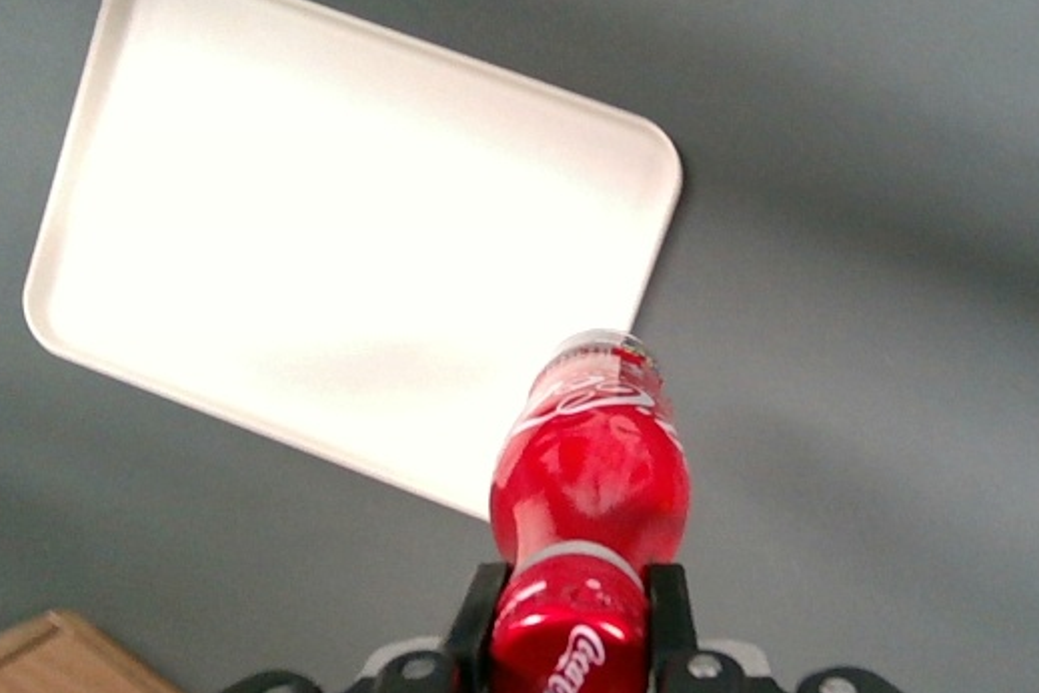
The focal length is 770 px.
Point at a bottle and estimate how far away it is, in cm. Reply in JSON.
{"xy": [589, 501], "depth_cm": 16.1}
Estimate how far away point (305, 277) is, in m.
0.49
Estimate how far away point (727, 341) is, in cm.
48.3
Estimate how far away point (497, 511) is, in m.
0.18
